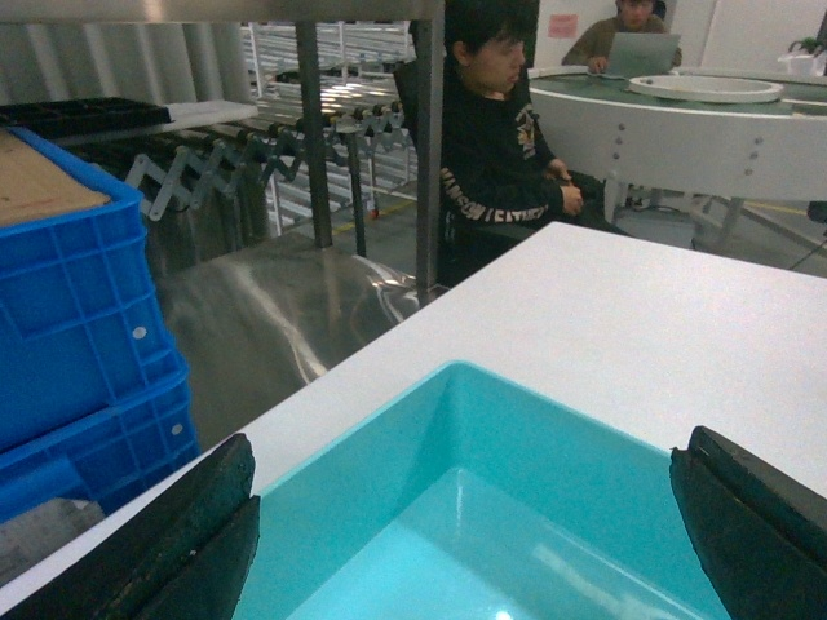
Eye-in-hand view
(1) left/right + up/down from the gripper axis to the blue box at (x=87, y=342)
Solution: It's 263 mm to the left and 144 mm down in the gripper's frame.
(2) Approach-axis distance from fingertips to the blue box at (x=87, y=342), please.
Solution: 260 mm in the pointing direction.
